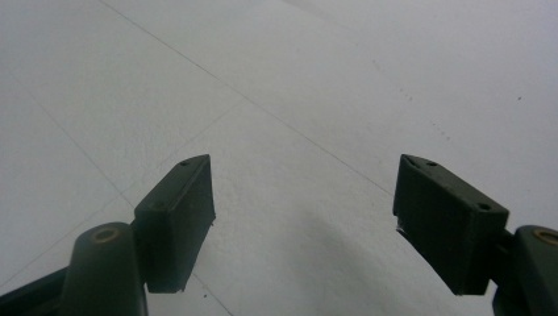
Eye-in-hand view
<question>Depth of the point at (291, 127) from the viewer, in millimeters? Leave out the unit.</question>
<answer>175</answer>
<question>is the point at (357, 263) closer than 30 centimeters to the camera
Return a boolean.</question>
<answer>true</answer>
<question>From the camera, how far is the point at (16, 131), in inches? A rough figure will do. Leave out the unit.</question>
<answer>7</answer>
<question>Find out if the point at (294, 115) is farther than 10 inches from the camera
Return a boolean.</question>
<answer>false</answer>
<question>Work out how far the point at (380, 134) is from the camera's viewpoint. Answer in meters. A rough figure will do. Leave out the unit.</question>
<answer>0.17</answer>
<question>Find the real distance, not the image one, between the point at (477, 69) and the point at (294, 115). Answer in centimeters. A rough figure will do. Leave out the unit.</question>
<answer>14</answer>
